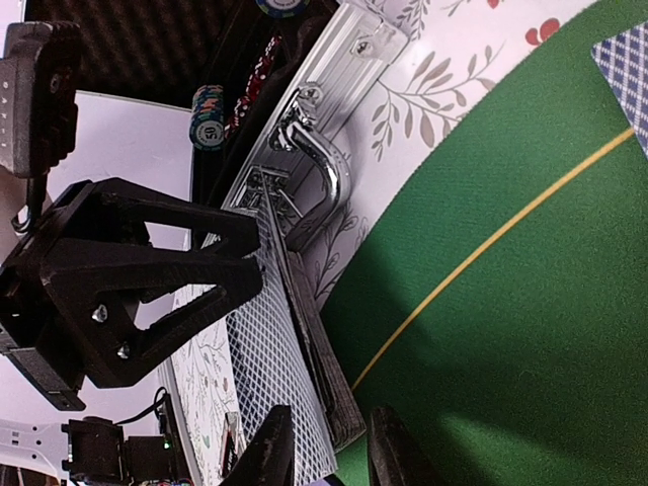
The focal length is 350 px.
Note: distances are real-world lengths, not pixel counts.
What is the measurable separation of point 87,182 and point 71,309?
0.290 ft

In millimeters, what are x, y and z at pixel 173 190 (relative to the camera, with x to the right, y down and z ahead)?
(-223, -73, 469)

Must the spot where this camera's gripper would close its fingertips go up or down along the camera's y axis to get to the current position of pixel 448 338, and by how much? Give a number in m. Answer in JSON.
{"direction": "up", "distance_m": 0.025}

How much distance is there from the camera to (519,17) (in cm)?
8.0

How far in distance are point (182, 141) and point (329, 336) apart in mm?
415

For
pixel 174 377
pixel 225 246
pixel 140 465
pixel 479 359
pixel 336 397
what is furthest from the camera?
pixel 174 377

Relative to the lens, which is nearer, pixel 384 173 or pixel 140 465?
pixel 384 173

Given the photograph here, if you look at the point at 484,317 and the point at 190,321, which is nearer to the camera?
the point at 484,317

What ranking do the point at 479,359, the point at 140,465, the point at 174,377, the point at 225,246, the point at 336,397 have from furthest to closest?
the point at 174,377, the point at 140,465, the point at 225,246, the point at 336,397, the point at 479,359

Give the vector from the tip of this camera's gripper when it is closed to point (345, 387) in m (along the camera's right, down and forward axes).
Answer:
(0.006, 0.001, 0.024)

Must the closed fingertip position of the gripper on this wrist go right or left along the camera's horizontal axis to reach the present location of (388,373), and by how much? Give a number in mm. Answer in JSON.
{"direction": "right", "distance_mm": 19}

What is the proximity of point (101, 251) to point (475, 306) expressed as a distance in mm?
119

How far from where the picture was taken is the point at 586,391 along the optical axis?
2.16 inches

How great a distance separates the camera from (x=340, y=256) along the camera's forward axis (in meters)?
0.143

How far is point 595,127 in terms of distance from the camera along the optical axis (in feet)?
0.199

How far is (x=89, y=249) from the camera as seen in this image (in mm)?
101

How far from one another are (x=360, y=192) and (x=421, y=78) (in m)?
0.051

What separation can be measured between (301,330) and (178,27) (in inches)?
12.03

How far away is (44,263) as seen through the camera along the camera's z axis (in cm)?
8.8

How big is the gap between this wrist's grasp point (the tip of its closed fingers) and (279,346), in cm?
3.9

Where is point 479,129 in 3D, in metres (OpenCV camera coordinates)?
(0.045, -0.032, 0.090)

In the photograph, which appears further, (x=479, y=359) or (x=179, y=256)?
(x=179, y=256)

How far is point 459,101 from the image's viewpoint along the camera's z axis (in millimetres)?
100

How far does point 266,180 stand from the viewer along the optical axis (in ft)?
0.536

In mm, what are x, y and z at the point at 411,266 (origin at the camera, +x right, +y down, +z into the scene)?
(27, 8, 106)

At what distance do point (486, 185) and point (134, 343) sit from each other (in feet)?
0.458

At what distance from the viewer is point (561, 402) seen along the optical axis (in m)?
0.059
